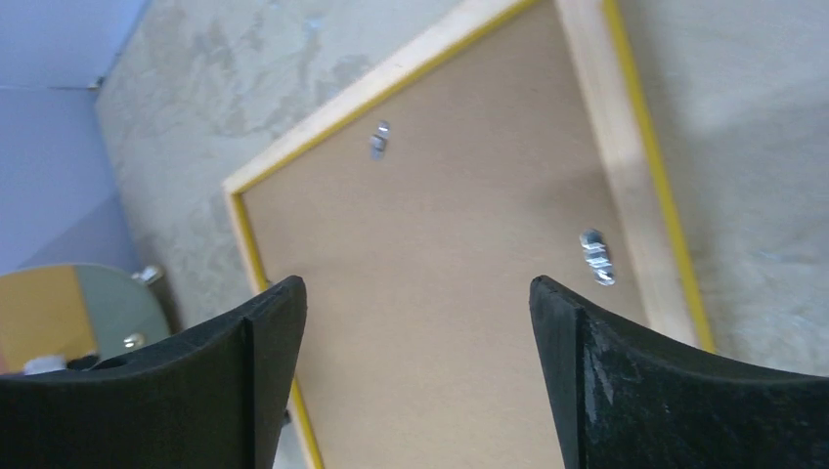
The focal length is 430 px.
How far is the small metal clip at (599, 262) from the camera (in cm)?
19.3
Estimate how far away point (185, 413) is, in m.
0.073
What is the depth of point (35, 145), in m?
0.626
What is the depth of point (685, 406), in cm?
6.2
